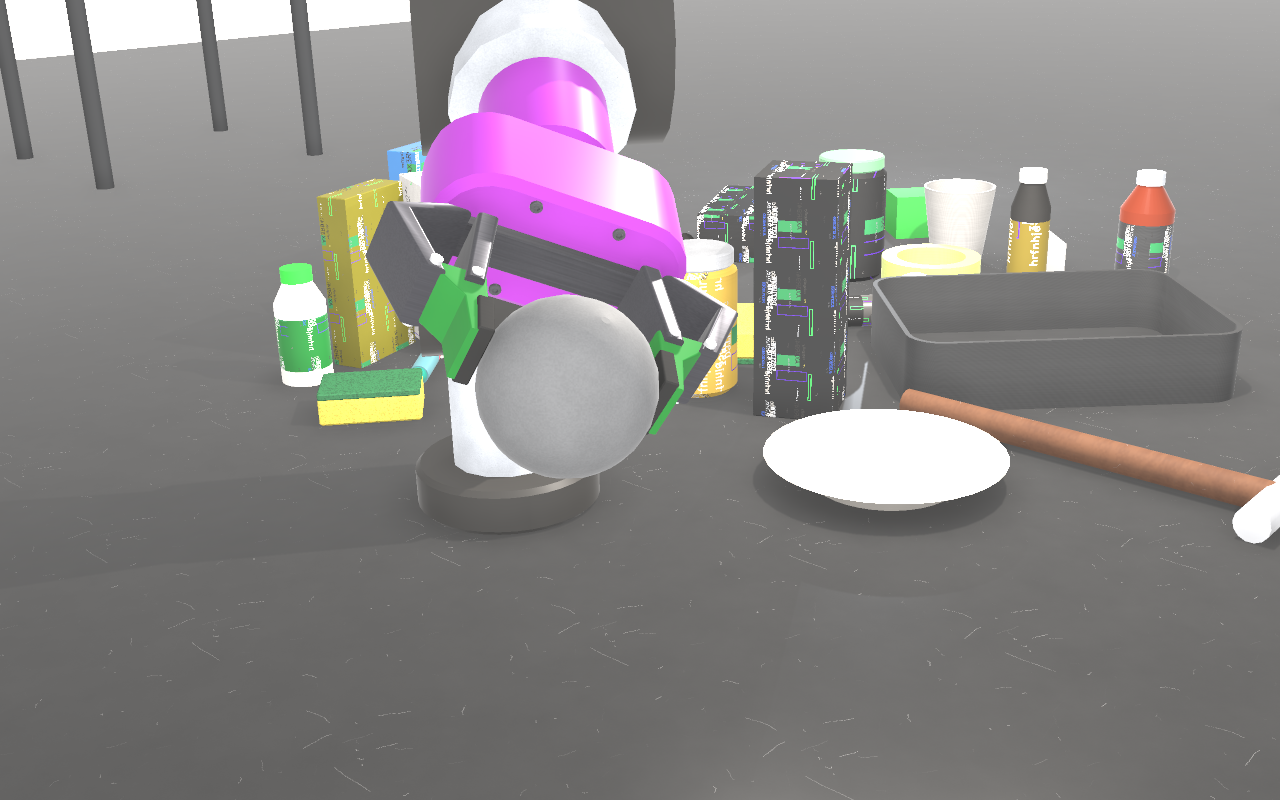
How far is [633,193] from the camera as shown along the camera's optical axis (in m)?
0.54

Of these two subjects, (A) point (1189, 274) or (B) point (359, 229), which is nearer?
(B) point (359, 229)

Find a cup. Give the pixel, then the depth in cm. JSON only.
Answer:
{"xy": [959, 212], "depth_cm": 163.3}

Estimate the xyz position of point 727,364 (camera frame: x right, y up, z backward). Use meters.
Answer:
(0.080, 0.033, -1.269)

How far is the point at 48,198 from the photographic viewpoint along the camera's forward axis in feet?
7.14

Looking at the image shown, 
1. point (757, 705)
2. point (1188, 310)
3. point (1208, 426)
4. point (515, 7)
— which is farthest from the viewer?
point (1188, 310)

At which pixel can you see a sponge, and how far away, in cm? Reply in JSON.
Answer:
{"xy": [370, 396], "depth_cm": 122.7}

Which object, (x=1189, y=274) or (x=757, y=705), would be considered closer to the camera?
(x=757, y=705)

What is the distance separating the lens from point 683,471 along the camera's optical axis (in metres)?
1.12

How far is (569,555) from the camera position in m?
0.99

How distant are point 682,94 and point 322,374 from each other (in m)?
1.86

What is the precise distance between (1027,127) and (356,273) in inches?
63.09

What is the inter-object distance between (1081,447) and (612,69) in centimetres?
64.1

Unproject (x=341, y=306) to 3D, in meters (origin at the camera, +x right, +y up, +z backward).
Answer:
(-0.294, 0.092, -1.360)

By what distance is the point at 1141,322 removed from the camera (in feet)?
4.67

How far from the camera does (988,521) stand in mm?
1020

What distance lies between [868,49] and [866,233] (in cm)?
227.0

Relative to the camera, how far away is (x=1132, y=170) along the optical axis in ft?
7.11

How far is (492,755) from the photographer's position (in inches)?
30.03
